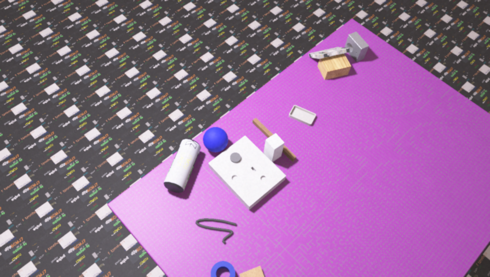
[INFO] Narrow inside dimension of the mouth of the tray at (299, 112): 35 millimeters
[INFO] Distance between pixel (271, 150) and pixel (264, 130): 92 millimeters
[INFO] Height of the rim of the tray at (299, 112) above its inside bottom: 9 millimeters
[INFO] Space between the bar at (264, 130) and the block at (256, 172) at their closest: 52 millimeters
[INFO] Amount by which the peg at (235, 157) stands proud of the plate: 7 millimeters
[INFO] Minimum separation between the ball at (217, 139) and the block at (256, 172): 6 millimeters
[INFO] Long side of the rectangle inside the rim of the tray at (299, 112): 65 millimeters
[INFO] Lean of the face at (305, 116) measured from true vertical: 89 degrees
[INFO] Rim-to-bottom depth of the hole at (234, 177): 7 millimeters
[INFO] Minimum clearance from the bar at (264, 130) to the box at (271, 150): 10 millimeters
